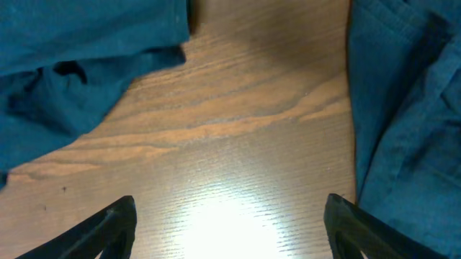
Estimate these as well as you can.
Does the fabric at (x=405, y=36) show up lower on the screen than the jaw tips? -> no
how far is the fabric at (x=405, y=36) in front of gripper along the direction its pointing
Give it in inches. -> approx. 6.5 inches
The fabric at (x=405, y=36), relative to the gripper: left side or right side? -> right
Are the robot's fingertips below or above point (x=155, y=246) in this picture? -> above
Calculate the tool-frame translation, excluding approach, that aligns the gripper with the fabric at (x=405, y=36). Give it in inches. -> right: 6.6 inches / up: 2.3 inches
